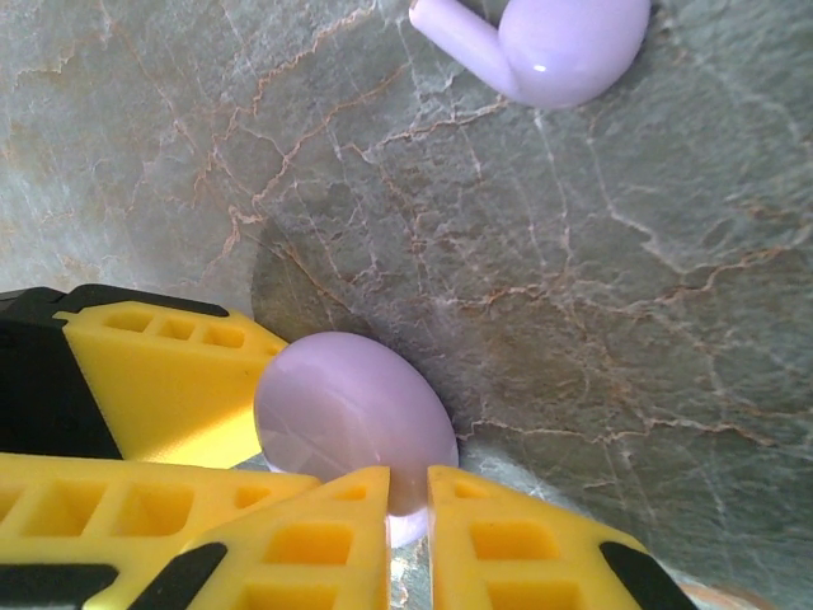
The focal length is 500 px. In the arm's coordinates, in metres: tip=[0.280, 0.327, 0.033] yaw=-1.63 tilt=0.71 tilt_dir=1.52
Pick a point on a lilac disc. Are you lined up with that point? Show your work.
Lilac disc: at (343, 406)
Spot straight below the gripper: (413, 487)
Offset right in the picture ≈ -0.014 m
Offset up in the picture ≈ 0.014 m
Picture right, in the arm's axes = (cos(yaw), sin(yaw)) = (cos(-1.63), sin(-1.63)) = (-0.059, -0.998)
Picture up, in the arm's axes = (-sin(yaw), cos(yaw)) = (0.998, -0.059)
Move = offset right × picture right + offset up × picture up = -0.014 × (-0.059, -0.998) + 0.014 × (0.998, -0.059) = (0.015, 0.013) m
Target = tip + move = (0.280, 0.327) + (0.015, 0.013) = (0.295, 0.340) m
Distance to move = √(0.015² + 0.013²) = 0.01985 m
Lined up (within 0.02 m)? 0.01985 < 0.02, so yes
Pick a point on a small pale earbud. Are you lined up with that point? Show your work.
Small pale earbud: at (557, 54)
Spot straight below the gripper: (413, 487)
Offset right in the picture ≈ 0.017 m
Offset up in the picture ≈ 0.073 m
Picture right, in the arm's axes = (cos(yaw), sin(yaw)) = (cos(-1.63), sin(-1.63)) = (-0.059, -0.998)
Picture up, in the arm's axes = (-sin(yaw), cos(yaw)) = (0.998, -0.059)
Move = offset right × picture right + offset up × picture up = 0.017 × (-0.059, -0.998) + 0.073 × (0.998, -0.059) = (0.072, -0.021) m
Target = tip + move = (0.280, 0.327) + (0.072, -0.021) = (0.352, 0.306) m
Distance to move = √(0.072² + (-0.021)²) = 0.075 m
Lined up (within 0.02 m)? 0.075 ≥ 0.02, so no
